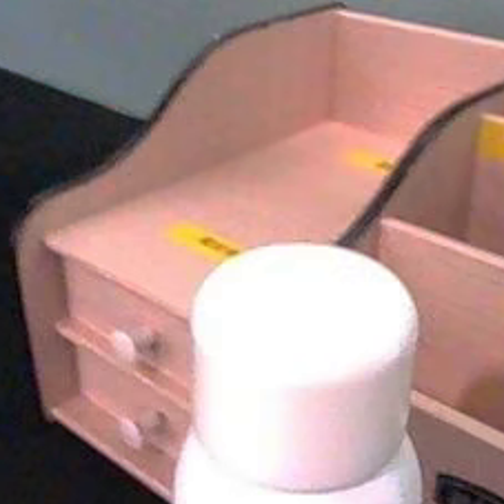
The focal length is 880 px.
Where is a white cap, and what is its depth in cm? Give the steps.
Location: (305, 327)
Edge pixels: (304, 245), (304, 489)
Apparent span = 489 - 245 = 244 px
Real span ≈ 3.5 cm
Distance = focal length · real span / apparent span = 880 · 3.5 / 244 = 12.6 cm
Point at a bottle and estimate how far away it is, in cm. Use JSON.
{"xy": [298, 471], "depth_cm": 11.9}
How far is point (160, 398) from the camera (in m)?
0.319
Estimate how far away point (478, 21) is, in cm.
45.2
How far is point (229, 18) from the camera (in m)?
0.577
